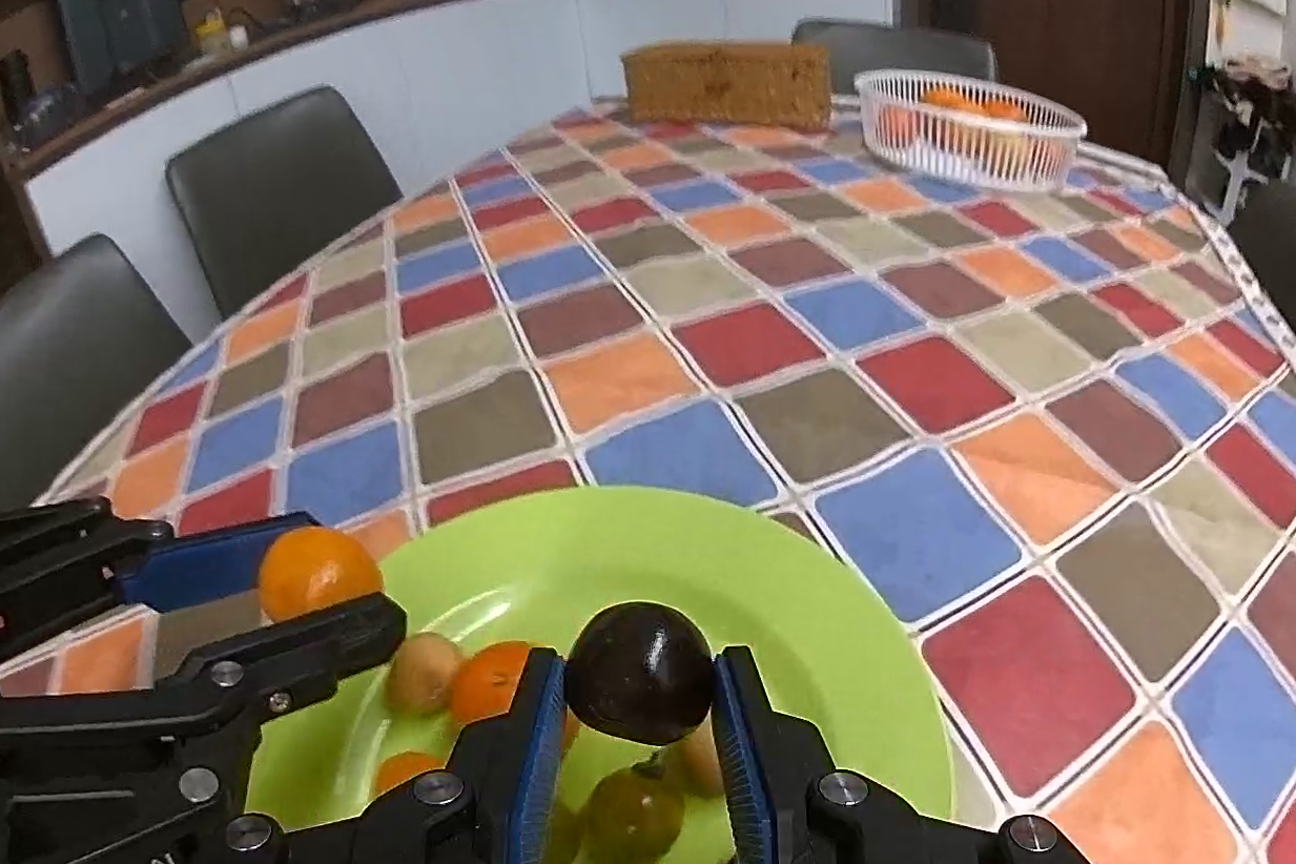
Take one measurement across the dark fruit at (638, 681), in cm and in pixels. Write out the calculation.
Real size ≈ 2.5 cm
Endpoints: (624, 738), (658, 604)
Size in the image = √((658 - 624)² + (738 - 604)²) = 138 px
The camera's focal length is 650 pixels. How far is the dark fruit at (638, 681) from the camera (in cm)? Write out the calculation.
Distance = focal length × real size / size in the image = 650 × 2.5 / 138 = 11.8 cm
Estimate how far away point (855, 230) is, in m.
0.446
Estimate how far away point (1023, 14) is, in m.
1.335
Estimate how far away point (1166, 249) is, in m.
0.428
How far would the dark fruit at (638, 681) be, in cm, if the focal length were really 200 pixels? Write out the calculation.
Distance = focal length × real size / size in the image = 200 × 2.5 / 138 = 3.6 cm
